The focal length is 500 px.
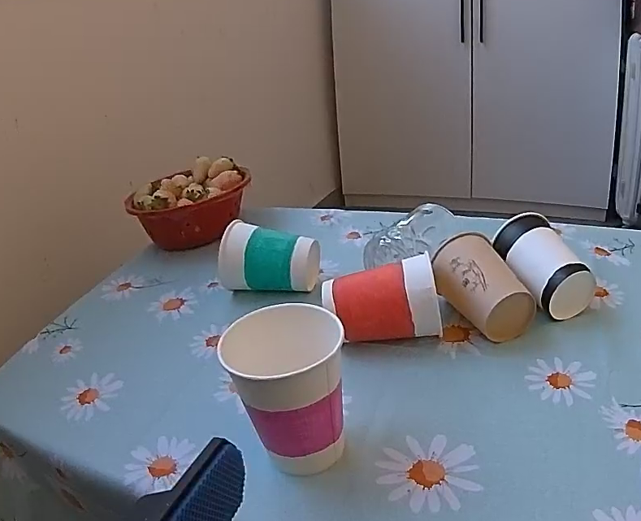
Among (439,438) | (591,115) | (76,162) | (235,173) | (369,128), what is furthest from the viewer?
(369,128)

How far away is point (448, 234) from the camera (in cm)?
46.9

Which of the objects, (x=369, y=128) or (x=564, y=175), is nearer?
(x=564, y=175)

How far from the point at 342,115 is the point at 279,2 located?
1.751 feet

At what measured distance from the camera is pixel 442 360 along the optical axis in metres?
0.384

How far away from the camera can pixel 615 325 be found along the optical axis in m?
0.384

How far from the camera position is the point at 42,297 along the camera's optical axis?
0.806 meters

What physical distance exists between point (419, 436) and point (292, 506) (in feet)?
0.322

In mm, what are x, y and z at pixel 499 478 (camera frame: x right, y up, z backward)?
(105, -133, -269)

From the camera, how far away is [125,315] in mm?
533

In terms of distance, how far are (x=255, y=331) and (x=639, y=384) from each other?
28.4 cm

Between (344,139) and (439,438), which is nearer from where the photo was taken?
(439,438)

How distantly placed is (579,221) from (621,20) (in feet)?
2.453

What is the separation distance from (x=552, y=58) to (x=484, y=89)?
25.8 centimetres

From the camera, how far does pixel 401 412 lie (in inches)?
13.34

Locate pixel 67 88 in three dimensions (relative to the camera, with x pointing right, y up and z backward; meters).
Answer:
(-0.485, 0.320, -0.807)

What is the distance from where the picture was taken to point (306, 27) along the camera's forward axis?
1597 mm

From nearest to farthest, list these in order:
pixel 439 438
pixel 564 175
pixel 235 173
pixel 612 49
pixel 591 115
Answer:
1. pixel 439 438
2. pixel 235 173
3. pixel 612 49
4. pixel 591 115
5. pixel 564 175

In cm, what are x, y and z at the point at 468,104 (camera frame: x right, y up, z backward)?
(49.1, 55.2, -162.6)

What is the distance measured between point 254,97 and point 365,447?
126.7 cm

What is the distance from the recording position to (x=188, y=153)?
1173 mm

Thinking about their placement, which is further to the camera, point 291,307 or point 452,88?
point 452,88

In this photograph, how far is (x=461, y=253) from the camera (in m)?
0.418
